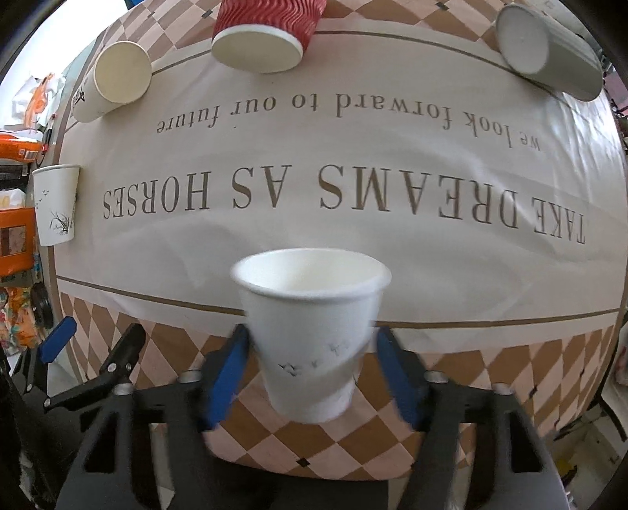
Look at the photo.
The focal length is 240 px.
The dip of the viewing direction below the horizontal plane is 81°.
